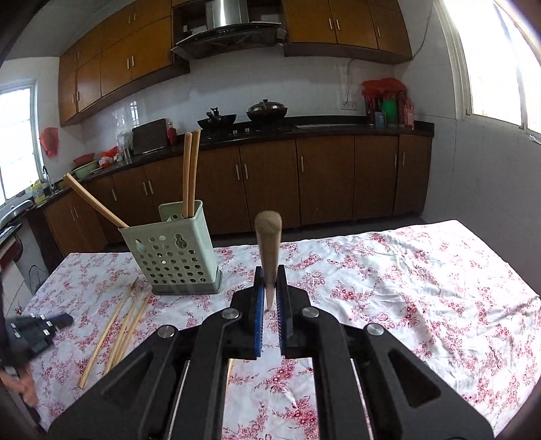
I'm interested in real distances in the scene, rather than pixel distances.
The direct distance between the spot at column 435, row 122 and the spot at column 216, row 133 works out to 1.77 meters.
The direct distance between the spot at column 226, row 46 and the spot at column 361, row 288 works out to 1.89 meters.
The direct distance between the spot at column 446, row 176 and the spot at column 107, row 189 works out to 2.79 meters.
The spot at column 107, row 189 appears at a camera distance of 1.40 meters.
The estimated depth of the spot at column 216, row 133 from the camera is 1.48 meters.
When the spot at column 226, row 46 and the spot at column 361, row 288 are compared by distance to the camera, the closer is the spot at column 361, row 288.
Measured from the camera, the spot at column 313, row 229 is 1.62 meters away.
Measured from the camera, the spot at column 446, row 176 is 1.15 meters away.
